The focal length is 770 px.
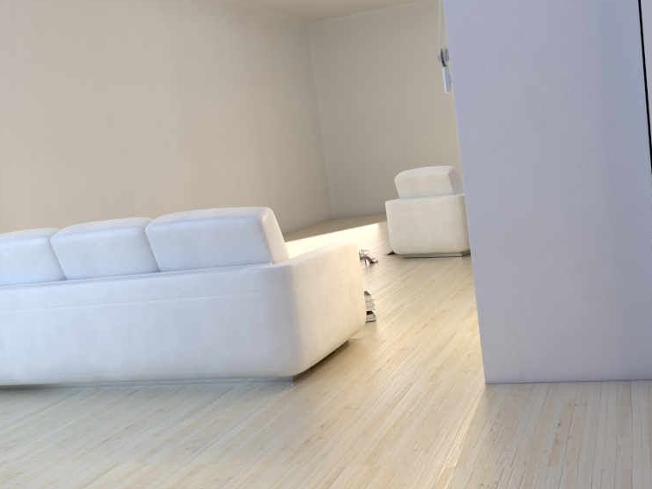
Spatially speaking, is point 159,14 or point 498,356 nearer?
point 498,356

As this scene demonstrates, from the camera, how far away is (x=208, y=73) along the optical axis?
35.1ft

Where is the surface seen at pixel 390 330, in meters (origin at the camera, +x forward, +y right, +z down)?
(4.47, 0.37, 0.50)

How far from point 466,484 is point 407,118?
11920mm

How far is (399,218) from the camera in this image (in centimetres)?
740

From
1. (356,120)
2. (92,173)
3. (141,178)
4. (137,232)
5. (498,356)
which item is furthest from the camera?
(356,120)

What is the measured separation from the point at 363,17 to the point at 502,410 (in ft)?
39.0

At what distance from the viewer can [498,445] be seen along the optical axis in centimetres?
253

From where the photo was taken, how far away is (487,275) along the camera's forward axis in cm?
315

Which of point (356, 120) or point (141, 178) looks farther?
point (356, 120)

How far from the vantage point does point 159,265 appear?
3.88 metres

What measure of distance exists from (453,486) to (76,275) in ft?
8.24

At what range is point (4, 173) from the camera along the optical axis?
280 inches

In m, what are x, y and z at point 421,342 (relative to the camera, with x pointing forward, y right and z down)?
(4.10, 0.51, 0.52)

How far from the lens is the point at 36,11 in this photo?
25.3 ft

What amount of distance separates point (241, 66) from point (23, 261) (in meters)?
7.99

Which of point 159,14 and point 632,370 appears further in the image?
point 159,14

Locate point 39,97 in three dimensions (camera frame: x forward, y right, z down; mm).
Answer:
(7627, -2758, -1418)

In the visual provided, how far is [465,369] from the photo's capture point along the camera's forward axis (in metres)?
3.48

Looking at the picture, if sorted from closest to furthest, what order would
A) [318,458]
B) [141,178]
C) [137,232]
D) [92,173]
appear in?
[318,458]
[137,232]
[92,173]
[141,178]

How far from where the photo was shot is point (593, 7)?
2864 mm

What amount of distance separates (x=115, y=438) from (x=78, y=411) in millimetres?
570

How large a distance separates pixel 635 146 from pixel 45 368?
9.98 ft
